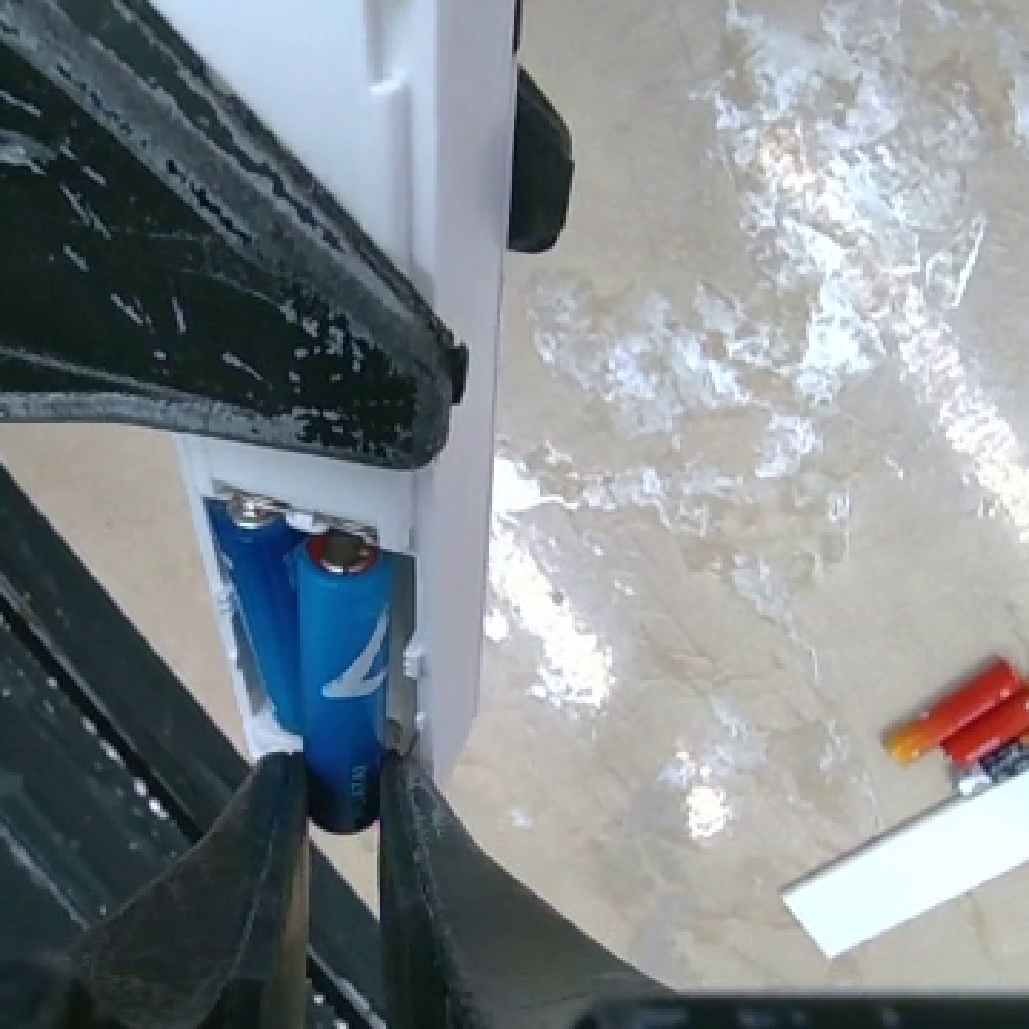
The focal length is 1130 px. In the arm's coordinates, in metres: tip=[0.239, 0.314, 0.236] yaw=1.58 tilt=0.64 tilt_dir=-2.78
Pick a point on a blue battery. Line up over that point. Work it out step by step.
Blue battery: at (344, 573)
Spot straight below the gripper: (346, 775)
Offset right in the picture ≈ 0.005 m
Offset up in the picture ≈ 0.032 m
Picture right, in the arm's axes = (cos(yaw), sin(yaw)) = (cos(1.58), sin(1.58)) = (-0.009, 1.000)
Picture up, in the arm's axes = (-sin(yaw), cos(yaw)) = (-1.000, -0.009)
Move = offset right * picture right + offset up * picture up = 0.005 * (-0.009, 1.000) + 0.032 * (-1.000, -0.009) = (-0.032, 0.005) m
New position = tip + move = (0.239, 0.314) + (-0.032, 0.005) = (0.207, 0.319) m
Distance to move = sqrt((-0.032)^2 + 0.005^2) = 0.032 m
Lined up already (within 0.02 m)? 0.032 >= 0.02, so no
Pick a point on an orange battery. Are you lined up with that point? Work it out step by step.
Orange battery: at (998, 681)
Spot straight below the gripper: (346, 775)
Offset right in the picture ≈ 0.142 m
Offset up in the picture ≈ -0.043 m (measured parallel to the ground, though from here the point appears above the landing spot)
Picture right, in the arm's axes = (cos(yaw), sin(yaw)) = (cos(1.58), sin(1.58)) = (-0.009, 1.000)
Picture up, in the arm's axes = (-sin(yaw), cos(yaw)) = (-1.000, -0.009)
Move = offset right * picture right + offset up * picture up = 0.142 * (-0.009, 1.000) + (-0.043) * (-1.000, -0.009) = (0.042, 0.142) m
New position = tip + move = (0.239, 0.314) + (0.042, 0.142) = (0.281, 0.456) m
Distance to move = sqrt(0.042^2 + 0.142^2) = 0.148 m
Lined up (within 0.02 m)? 0.148 >= 0.02, so no
